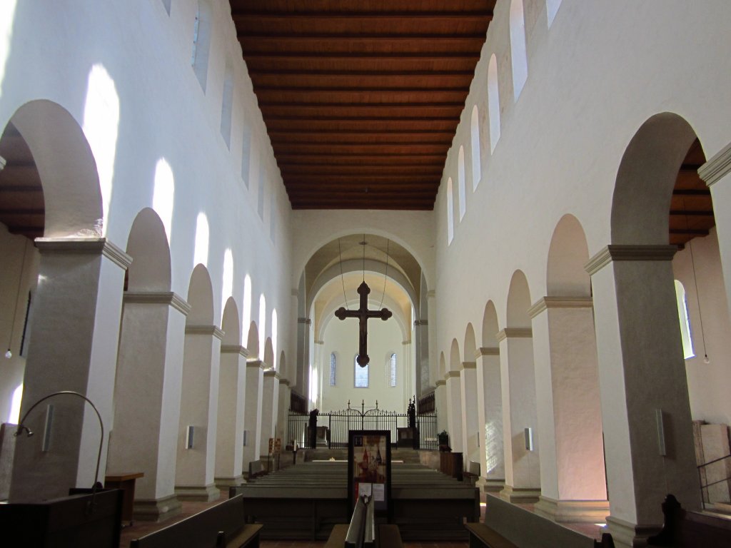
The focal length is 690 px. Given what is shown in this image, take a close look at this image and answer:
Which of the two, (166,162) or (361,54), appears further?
(361,54)

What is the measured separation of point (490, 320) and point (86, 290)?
9165 millimetres

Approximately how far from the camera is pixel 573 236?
9.46m

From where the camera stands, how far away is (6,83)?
5.33m

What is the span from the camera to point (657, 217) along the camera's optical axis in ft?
24.1

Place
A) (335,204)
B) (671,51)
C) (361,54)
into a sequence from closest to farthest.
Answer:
(671,51) < (361,54) < (335,204)

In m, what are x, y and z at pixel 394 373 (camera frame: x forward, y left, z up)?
(44.31, -1.86, -6.39)

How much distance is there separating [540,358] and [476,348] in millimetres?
4931

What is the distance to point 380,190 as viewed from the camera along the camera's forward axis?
70.9 feet

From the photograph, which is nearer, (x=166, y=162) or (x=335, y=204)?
(x=166, y=162)

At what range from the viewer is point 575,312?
9.78 meters

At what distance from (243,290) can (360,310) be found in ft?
29.3

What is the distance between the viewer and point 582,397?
962 centimetres

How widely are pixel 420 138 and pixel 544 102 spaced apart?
8543 mm

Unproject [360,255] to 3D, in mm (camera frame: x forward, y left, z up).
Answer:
(29219, 196, 770)

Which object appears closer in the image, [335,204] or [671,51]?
[671,51]

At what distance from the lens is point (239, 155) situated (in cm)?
1465

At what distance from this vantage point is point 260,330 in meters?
17.3

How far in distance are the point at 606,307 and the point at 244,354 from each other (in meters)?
9.16

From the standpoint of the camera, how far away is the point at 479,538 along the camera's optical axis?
671 centimetres

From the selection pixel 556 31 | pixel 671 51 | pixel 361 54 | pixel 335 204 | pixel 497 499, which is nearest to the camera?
pixel 671 51

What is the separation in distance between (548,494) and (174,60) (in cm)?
808

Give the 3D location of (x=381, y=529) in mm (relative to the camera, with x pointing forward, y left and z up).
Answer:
(6891, -160, -2554)
